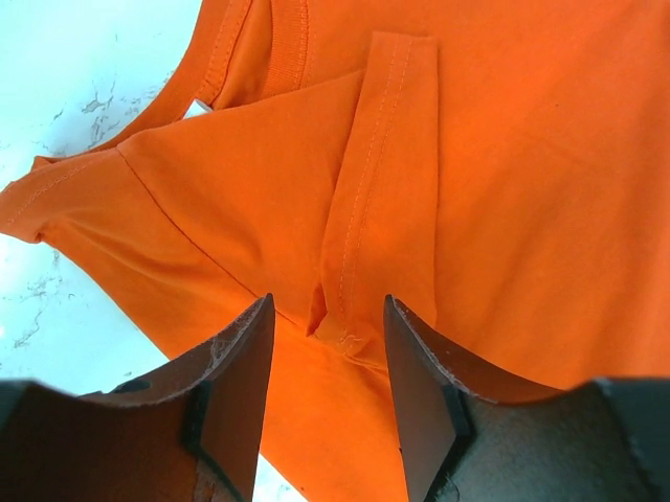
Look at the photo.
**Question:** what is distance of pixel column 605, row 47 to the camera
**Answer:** 18.2 cm.

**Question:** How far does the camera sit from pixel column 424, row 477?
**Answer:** The depth is 8.6 cm.

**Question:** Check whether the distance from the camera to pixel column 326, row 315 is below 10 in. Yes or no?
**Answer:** Yes.

